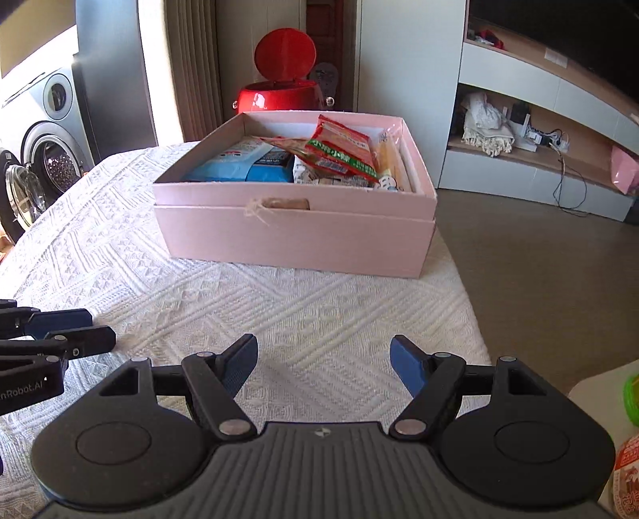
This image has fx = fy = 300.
| range to the red bin at (279, 96) | 67 centimetres |
| closer to camera (point (465, 389) vs point (399, 131)) | point (465, 389) |
| depth reading for point (367, 258) | 20 centimetres |
| line length point (367, 258) to the red bin at (279, 96) | 66 centimetres |
| farther one between point (201, 109) and point (294, 242) | point (201, 109) |
